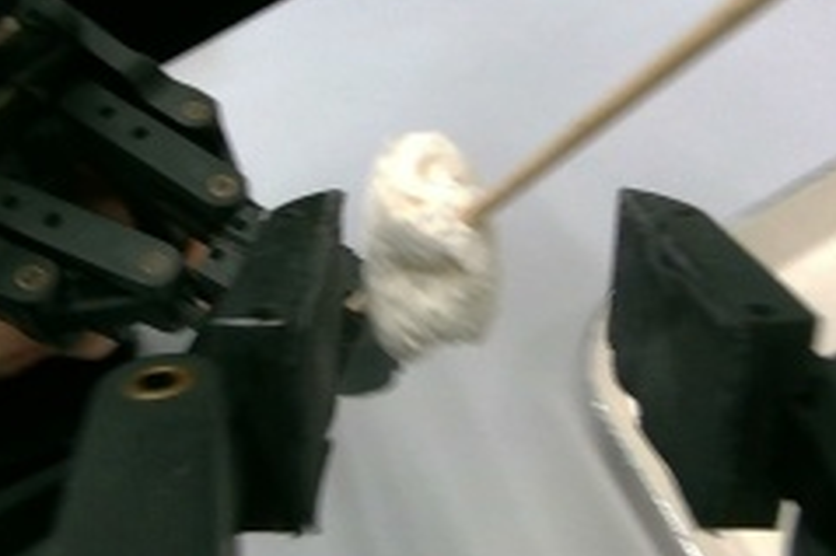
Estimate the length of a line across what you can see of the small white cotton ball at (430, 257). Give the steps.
Real size ≈ 3.3 cm
Endpoints: (430, 134), (430, 344)
Apparent size = 344 − 134 = 210 px
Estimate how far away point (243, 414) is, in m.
0.071
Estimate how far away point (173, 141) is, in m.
0.163
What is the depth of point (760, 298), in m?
0.071
